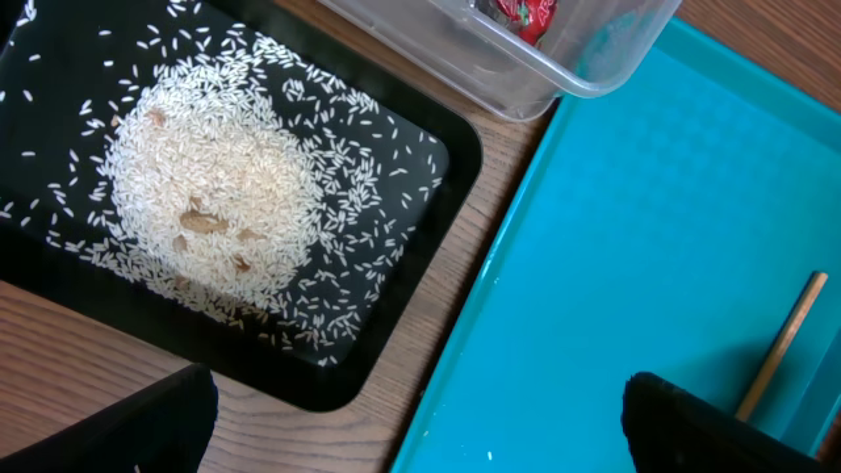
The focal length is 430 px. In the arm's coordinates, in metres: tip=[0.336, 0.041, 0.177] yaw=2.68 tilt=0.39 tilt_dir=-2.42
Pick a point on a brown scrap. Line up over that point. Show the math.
Brown scrap: at (200, 222)
Going straight down, the gripper lands at: (377, 263)
Offset right in the image ≈ -0.105 m
Offset up in the image ≈ 0.026 m
Image right, in the arm's axes = (cos(yaw), sin(yaw)) = (cos(2.68), sin(2.68)) = (-0.895, 0.445)
Image up, in the arm's axes = (-sin(yaw), cos(yaw)) = (-0.445, -0.895)
Move = offset right × image right + offset up × image up = -0.105 × (-0.895, 0.445) + 0.026 × (-0.445, -0.895) = (0.082, -0.070) m
Goal = tip + move = (0.336, 0.041) + (0.082, -0.070) = (0.418, -0.029) m
Distance to move = √(0.082² + (-0.070)²) = 0.108 m
Lined up to begin with (within 0.02 m)? 0.108 ≥ 0.02, so no
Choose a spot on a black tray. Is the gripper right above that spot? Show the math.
Black tray: at (45, 270)
Going straight down, the gripper lands at: (377, 263)
Offset right in the image ≈ -0.186 m
Offset up in the image ≈ 0.000 m
Image right, in the arm's axes = (cos(yaw), sin(yaw)) = (cos(2.68), sin(2.68)) = (-0.895, 0.445)
Image up, in the arm's axes = (-sin(yaw), cos(yaw)) = (-0.445, -0.895)
Move = offset right × image right + offset up × image up = -0.186 × (-0.895, 0.445) + 0.000 × (-0.445, -0.895) = (0.166, -0.083) m
Goal = tip + move = (0.336, 0.041) + (0.166, -0.083) = (0.502, -0.042) m
Distance to move = √(0.166² + (-0.083)²) = 0.186 m
Lined up (within 0.02 m)? 0.186 ≥ 0.02, so no
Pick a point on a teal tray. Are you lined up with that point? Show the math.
Teal tray: at (670, 231)
Going straight down, the gripper lands at: (377, 263)
Offset right in the image ≈ 0.205 m
Offset up in the image ≈ 0.019 m
Image right, in the arm's axes = (cos(yaw), sin(yaw)) = (cos(2.68), sin(2.68)) = (-0.895, 0.445)
Image up, in the arm's axes = (-sin(yaw), cos(yaw)) = (-0.445, -0.895)
Move = offset right × image right + offset up × image up = 0.205 × (-0.895, 0.445) + 0.019 × (-0.445, -0.895) = (-0.192, 0.074) m
Goal = tip + move = (0.336, 0.041) + (-0.192, 0.074) = (0.144, 0.115) m
Distance to move = √((-0.192)² + 0.074²) = 0.206 m
Lined up (within 0.02 m)? 0.206 ≥ 0.02, so no
